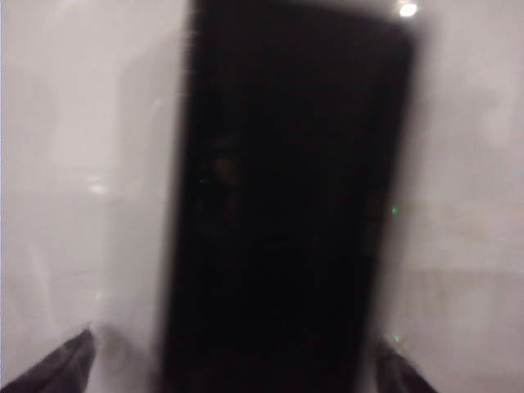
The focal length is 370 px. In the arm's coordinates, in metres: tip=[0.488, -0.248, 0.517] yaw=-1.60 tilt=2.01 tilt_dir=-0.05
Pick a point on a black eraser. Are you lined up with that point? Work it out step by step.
Black eraser: pixel (286, 205)
Where the gripper would land if lowered vertically: (232, 346)
Gap right in the image ≈ 0.015 m
Gap up in the image ≈ 0.008 m
Image right, in the arm's axes = (cos(yaw), sin(yaw)) = (cos(-1.60), sin(-1.60)) = (-0.029, -1.000)
Image up, in the arm's axes = (-sin(yaw), cos(yaw)) = (1.000, -0.029)
Move = gap right * image right + gap up * image up = 0.015 * (-0.029, -1.000) + 0.008 * (1.000, -0.029) = (0.008, -0.015) m
New position = tip + move = (0.488, -0.248) + (0.008, -0.015) = (0.496, -0.263) m
Length of the move = sqrt(0.008^2 + (-0.015)^2) = 0.017 m
Lined up (within 0.02 m)? 0.017 < 0.02, so yes
